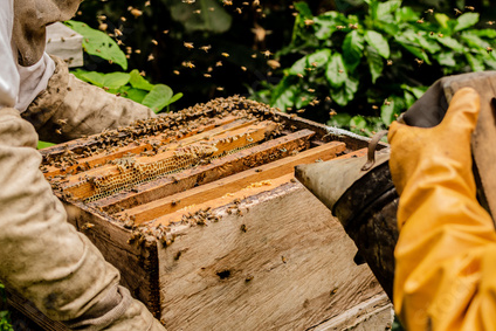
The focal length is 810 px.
**Question:** Guess how far the green leaf seen at (98, 43) is from the lens. Use meters.
**Answer:** 2.17 m

**Question:** The beige glove seen at (78, 109) is how far from the green leaf seen at (98, 43)? Use meters.
**Answer:** 0.60 m

**Question:** Would you mind estimating how wide the beige glove seen at (78, 109) is? Use meters.
**Answer:** 0.15 m

